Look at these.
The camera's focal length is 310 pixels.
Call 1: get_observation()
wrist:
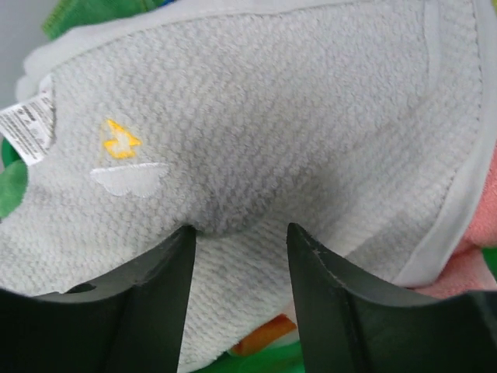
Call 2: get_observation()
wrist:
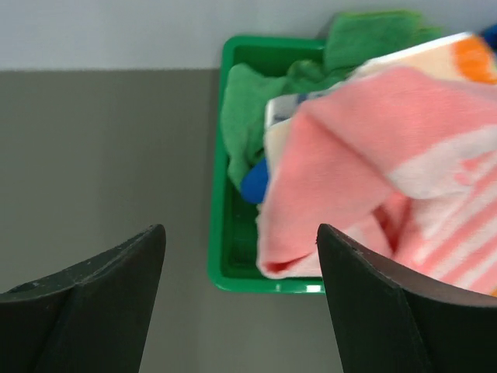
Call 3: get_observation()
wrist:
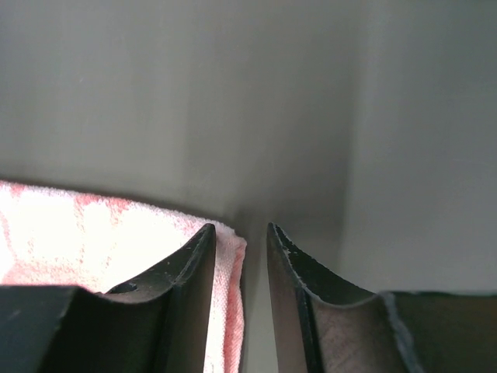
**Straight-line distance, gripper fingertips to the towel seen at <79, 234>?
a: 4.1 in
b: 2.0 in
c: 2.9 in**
a: 4.1 in

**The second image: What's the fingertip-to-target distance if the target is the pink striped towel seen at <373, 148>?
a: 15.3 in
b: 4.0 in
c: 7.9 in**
b: 4.0 in

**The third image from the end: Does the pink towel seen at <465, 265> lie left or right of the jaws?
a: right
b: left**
a: right

